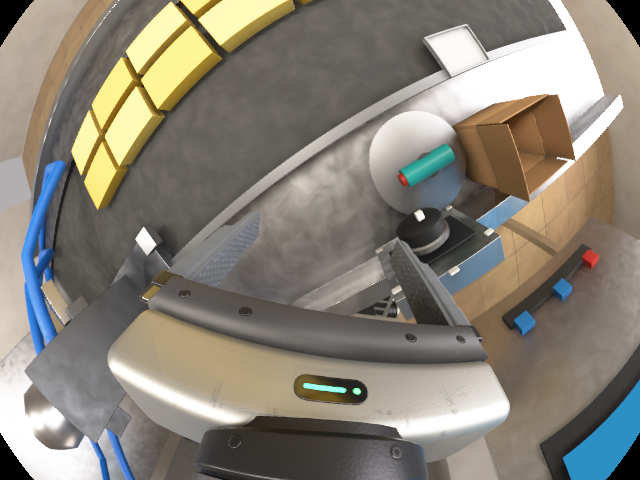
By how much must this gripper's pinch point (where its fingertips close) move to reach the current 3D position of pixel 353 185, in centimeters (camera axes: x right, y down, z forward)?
(6.6, -11.6, 26.4)

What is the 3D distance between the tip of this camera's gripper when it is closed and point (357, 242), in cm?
32.4

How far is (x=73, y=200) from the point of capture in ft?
1.64

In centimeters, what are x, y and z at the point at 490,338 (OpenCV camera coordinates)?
(58.5, 33.8, 56.5)

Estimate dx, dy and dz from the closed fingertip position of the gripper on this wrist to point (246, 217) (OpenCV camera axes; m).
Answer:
(-0.069, -0.017, -0.026)

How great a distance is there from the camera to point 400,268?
18.0 centimetres

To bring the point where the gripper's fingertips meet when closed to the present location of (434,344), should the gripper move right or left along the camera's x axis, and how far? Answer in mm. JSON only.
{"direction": "right", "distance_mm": 35}

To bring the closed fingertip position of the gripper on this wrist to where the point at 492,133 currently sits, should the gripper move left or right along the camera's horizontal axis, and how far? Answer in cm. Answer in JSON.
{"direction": "right", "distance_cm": 27.4}

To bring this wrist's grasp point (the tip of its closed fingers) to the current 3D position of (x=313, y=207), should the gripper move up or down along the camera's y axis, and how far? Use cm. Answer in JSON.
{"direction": "up", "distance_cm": 7.0}

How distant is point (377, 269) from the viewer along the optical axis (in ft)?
1.57

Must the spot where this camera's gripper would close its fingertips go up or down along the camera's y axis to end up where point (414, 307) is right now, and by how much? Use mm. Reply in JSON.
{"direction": "down", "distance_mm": 48}

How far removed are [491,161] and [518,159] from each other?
0.267 ft

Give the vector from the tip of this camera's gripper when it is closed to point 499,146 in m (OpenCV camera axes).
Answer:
(0.287, -0.151, 0.056)

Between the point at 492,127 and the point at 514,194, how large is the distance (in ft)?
0.42

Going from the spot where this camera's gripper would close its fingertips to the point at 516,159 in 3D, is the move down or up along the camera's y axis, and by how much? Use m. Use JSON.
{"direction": "up", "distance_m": 0.123}

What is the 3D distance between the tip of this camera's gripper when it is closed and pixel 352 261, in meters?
0.34

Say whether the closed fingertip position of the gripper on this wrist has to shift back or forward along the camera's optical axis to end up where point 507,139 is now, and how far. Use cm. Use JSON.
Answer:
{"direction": "forward", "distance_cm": 2.6}

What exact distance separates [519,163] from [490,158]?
0.08m

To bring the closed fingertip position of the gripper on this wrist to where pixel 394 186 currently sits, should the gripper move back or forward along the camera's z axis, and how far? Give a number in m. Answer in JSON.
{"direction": "forward", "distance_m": 0.215}

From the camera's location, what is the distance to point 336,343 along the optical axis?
6.5cm
